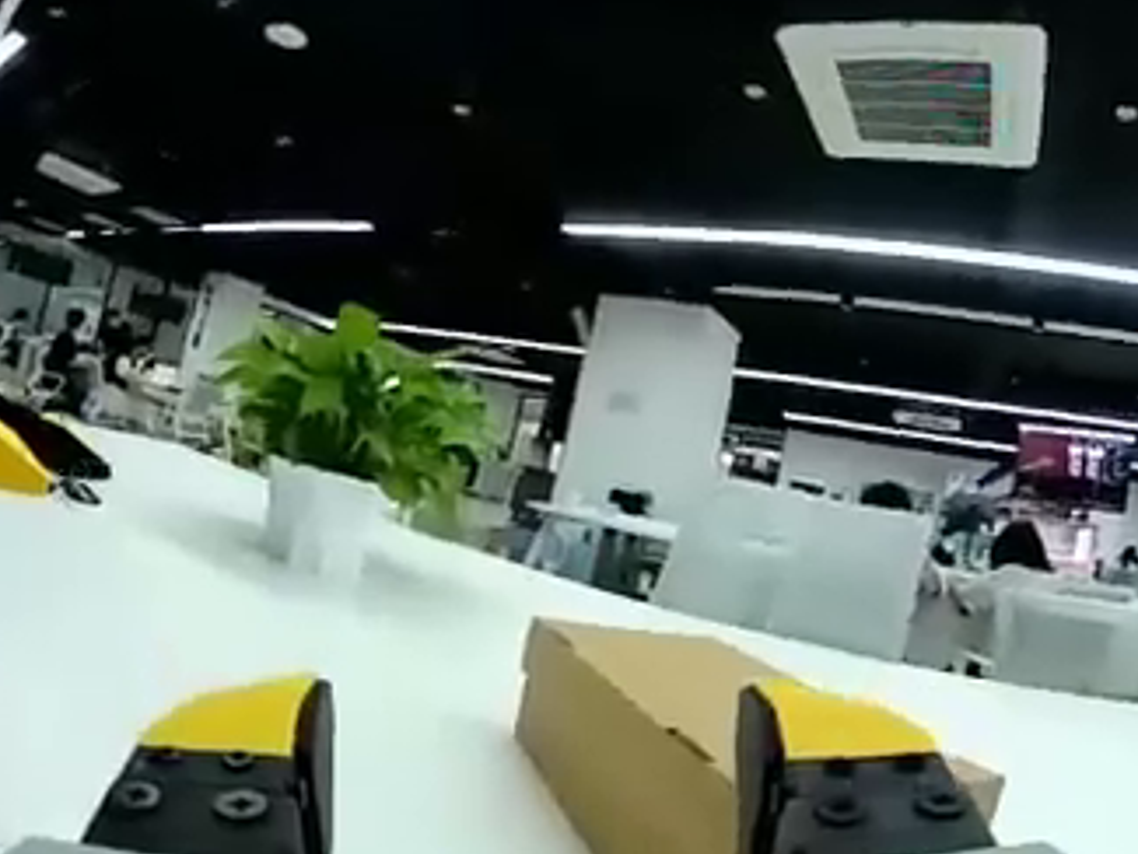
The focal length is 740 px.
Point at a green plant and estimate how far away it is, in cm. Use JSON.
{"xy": [355, 404], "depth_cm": 85.5}
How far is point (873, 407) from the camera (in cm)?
476.6
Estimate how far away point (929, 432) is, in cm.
460.9
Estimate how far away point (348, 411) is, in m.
0.851
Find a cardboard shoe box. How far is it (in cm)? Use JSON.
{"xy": [628, 719], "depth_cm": 32.9}
